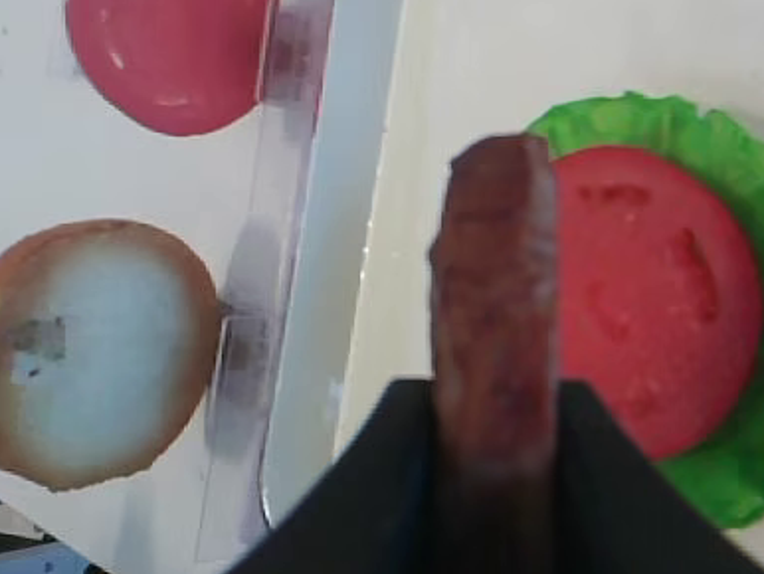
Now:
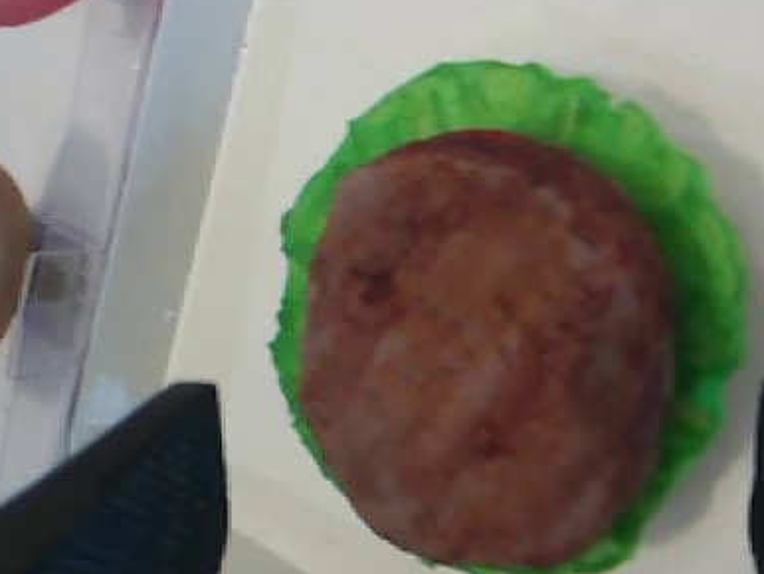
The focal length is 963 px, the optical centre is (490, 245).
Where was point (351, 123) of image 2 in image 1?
hidden
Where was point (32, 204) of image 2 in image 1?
[220, 287]
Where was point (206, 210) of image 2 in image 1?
[363, 272]
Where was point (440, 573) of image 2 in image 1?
hidden
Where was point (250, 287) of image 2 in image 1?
[405, 332]
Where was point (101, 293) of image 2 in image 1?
[282, 349]
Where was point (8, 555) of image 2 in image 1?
on the gripper
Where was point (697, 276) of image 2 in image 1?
out of view
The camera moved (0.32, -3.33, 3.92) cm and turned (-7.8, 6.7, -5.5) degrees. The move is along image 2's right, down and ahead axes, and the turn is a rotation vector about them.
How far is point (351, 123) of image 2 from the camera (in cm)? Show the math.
In image 1: hidden, so can't triangulate
Depth ≈ 24.0 cm
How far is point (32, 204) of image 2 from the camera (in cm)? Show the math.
In image 1: (220, 287)
Lens distortion: small
Without the rotation = (220, 287) rotated by (7.8, -6.7, 5.5) degrees = (96, 122)
Disparity in y = 122 - 204 = -82 px
Pixels from centre = 122 - 245 = -123 px
Depth = (focal length · move down - pixels from centre · move ahead) / disparity = (963 · (-3.33) - (-123) · 3.92) / (-82) = (-3206.79 - (-482.16)) / (-82) = -2724.63 / (-82) = 33.2 cm
